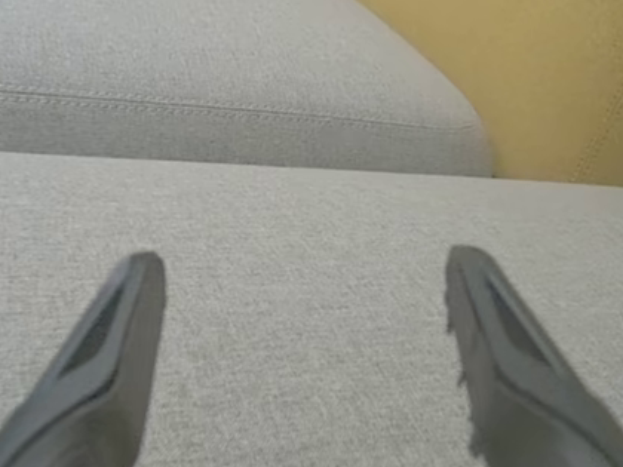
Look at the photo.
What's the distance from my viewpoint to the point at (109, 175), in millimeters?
roughly 330 millimeters
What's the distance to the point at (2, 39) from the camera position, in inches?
roughly 19.0 inches
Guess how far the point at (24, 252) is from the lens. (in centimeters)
roughly 25.7 centimeters
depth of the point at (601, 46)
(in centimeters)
roughly 61.9 centimeters
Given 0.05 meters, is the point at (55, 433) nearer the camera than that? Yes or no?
no
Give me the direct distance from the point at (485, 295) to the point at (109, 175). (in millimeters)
roughly 265 millimeters
